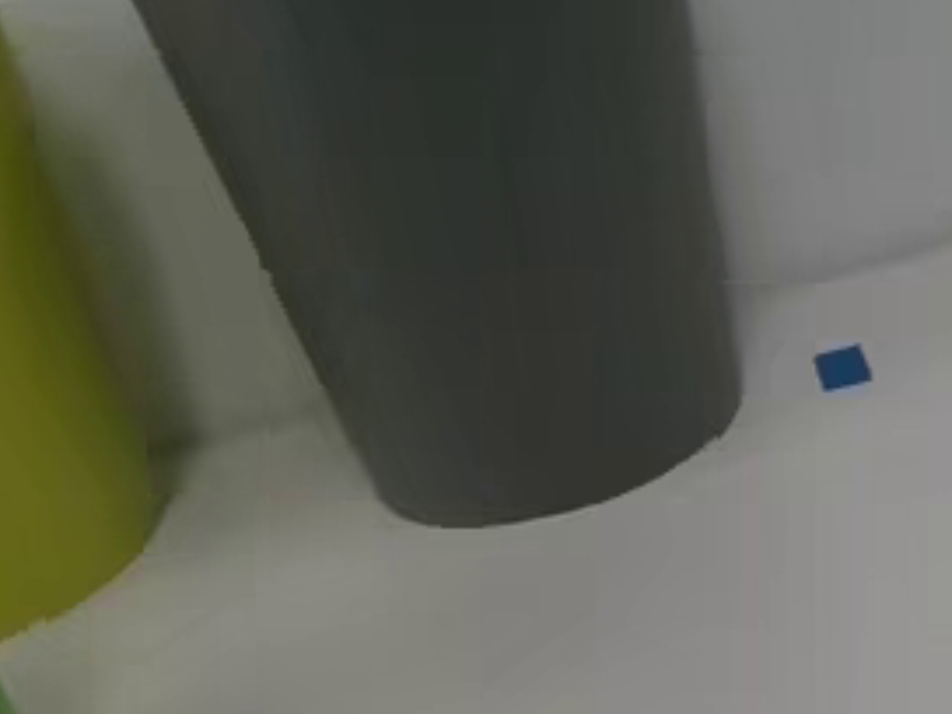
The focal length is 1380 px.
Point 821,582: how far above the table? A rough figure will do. 0 inches.
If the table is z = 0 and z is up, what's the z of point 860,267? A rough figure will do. 0 inches.
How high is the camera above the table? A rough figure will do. 9 inches.
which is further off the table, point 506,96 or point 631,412 Point 506,96.
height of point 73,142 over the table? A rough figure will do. 6 inches.
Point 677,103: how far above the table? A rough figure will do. 5 inches.
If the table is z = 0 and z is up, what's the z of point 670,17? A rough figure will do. 6 inches.
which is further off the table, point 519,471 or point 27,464 Point 27,464.
